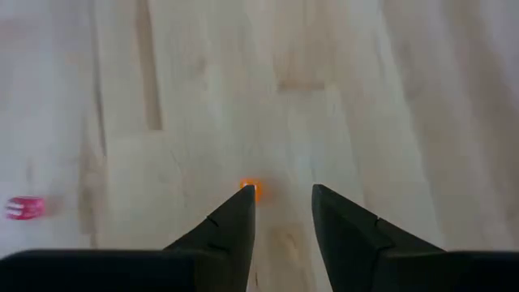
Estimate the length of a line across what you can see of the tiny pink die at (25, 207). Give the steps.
True size ≈ 1.6 cm
Edges: (25, 196), (25, 220)
Apparent size = 220 − 196 = 24 px
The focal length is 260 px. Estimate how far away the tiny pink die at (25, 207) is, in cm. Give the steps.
Distance from the camera = focal length × true size ÷ apparent size = 260 × 1.6 ÷ 24 = 17.3 cm
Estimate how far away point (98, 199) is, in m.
0.184
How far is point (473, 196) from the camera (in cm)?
18.0
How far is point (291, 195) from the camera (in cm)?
18.2
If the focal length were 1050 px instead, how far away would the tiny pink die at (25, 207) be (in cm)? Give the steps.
Distance from the camera = focal length × true size ÷ apparent size = 1050 × 1.6 ÷ 24 = 70.0 cm
